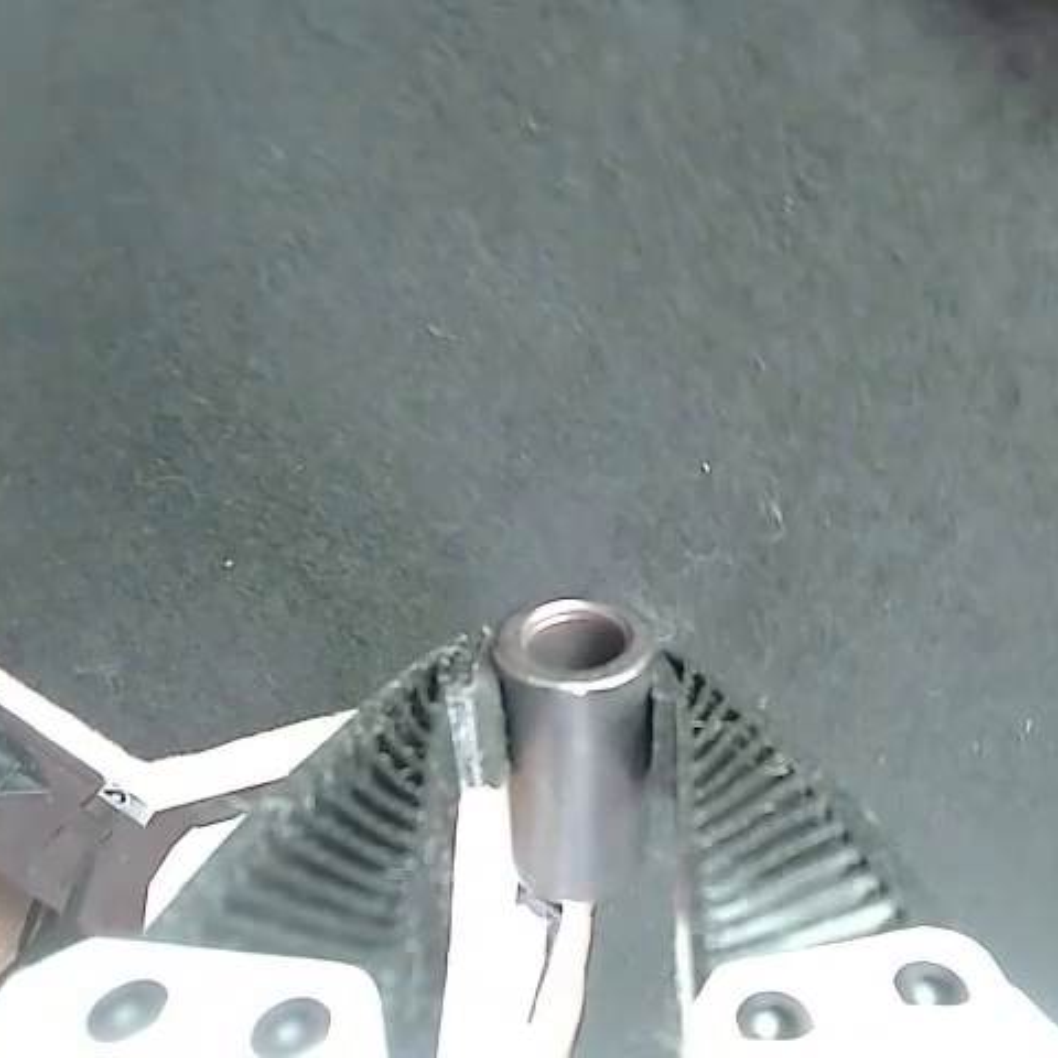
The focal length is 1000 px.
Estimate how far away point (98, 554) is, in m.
0.245
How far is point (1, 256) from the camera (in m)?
0.226
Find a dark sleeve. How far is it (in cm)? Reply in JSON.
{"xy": [576, 761], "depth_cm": 12.2}
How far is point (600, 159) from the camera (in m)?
0.227
